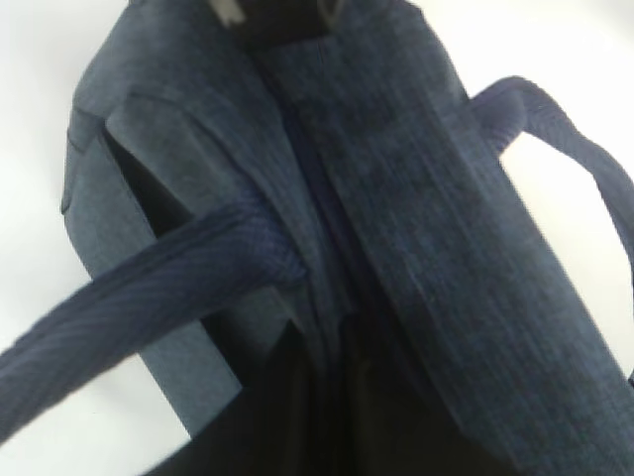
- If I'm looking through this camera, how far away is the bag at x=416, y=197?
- about 0.097 m
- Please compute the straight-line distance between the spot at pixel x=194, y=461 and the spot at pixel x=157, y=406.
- about 0.225 m
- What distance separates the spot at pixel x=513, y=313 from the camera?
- about 0.092 m
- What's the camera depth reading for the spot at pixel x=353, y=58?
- about 0.098 m
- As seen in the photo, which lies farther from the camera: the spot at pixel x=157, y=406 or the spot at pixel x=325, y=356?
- the spot at pixel x=157, y=406
